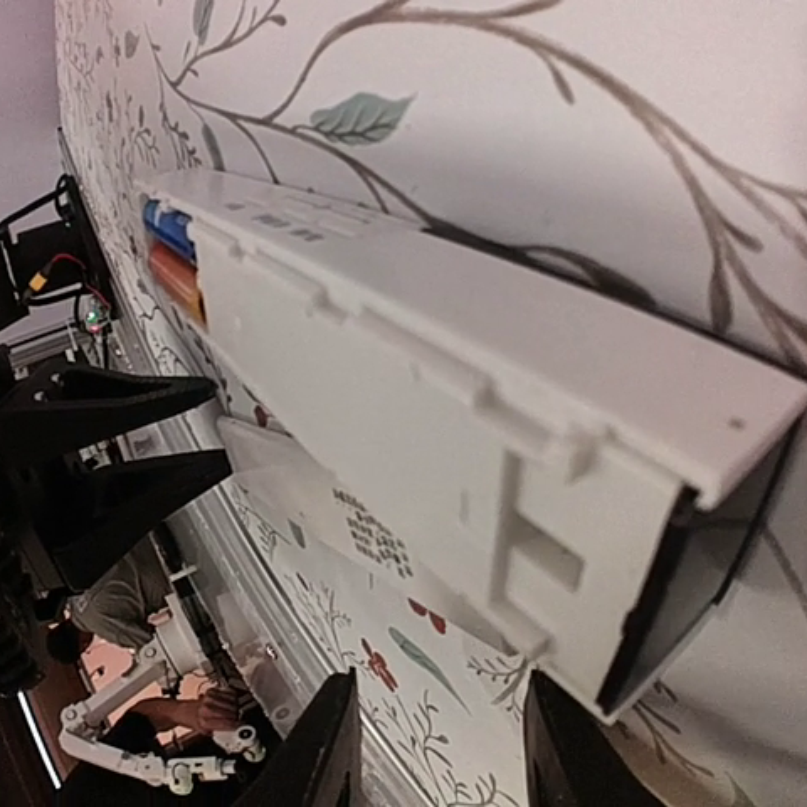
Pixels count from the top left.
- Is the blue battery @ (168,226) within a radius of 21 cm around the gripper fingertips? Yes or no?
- yes
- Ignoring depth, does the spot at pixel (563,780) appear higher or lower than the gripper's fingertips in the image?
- lower
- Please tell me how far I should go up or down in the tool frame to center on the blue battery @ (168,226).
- up by 7.5 cm
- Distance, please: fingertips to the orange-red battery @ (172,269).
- approx. 10.1 cm
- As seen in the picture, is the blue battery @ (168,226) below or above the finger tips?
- above
